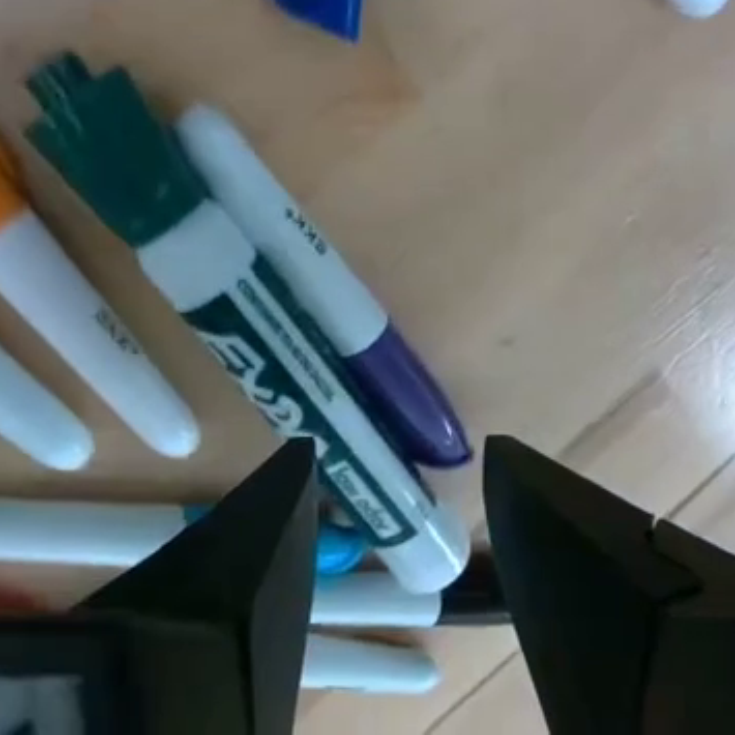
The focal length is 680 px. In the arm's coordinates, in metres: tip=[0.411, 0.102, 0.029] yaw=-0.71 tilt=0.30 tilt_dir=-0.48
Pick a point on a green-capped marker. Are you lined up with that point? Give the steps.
Green-capped marker: at (251, 363)
Going straight down, the gripper lands at: (376, 426)
Gap right in the image ≈ -0.023 m
Gap up in the image ≈ 0.015 m
Image right, in the arm's axes = (cos(yaw), sin(yaw)) = (cos(-0.71), sin(-0.71)) = (0.758, -0.652)
Image up, in the arm's axes = (-sin(yaw), cos(yaw)) = (0.652, 0.758)
Move = gap right * image right + gap up * image up = -0.023 * (0.758, -0.652) + 0.015 * (0.652, 0.758) = (-0.008, 0.026) m
New position = tip + move = (0.411, 0.102) + (-0.008, 0.026) = (0.403, 0.128) m
Length of the move = sqrt((-0.008)^2 + 0.026^2) = 0.027 m
Lined up (within 0.02 m)? 0.027 >= 0.02, so no
